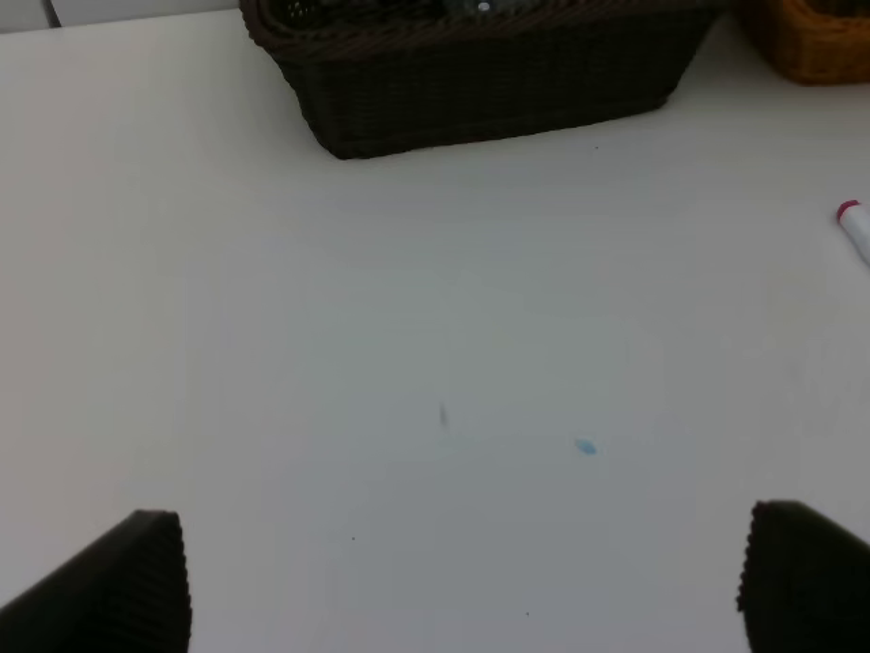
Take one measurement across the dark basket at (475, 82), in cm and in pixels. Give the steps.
Real size ≈ 24.0 cm
Opposite edges: (286, 79), (680, 79)
Apparent size = 680 − 286 = 394 px
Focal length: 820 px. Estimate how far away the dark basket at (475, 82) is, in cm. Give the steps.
Distance from the camera = focal length × real size / apparent size = 820 × 24.0 / 394 = 49.9 cm
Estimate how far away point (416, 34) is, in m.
0.419
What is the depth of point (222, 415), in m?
0.393
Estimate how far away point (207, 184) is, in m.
0.494
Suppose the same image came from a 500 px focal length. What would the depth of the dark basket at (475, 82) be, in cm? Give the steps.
Distance from the camera = focal length × real size / apparent size = 500 × 24.0 / 394 = 30.5 cm
